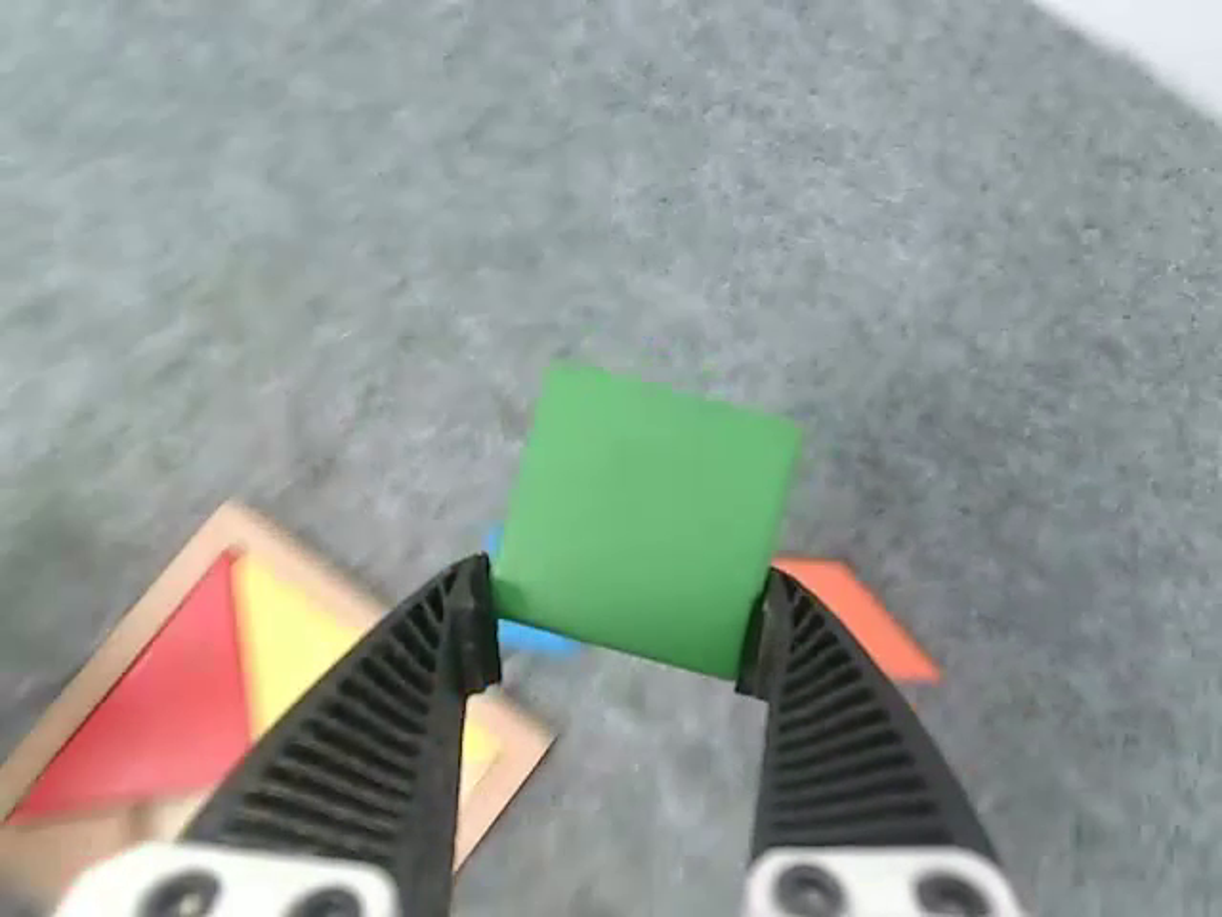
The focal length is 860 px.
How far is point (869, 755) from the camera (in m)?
0.089
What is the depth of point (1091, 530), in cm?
29.1
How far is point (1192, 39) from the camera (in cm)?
31.1
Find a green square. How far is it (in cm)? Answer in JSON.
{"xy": [650, 505], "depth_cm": 11.7}
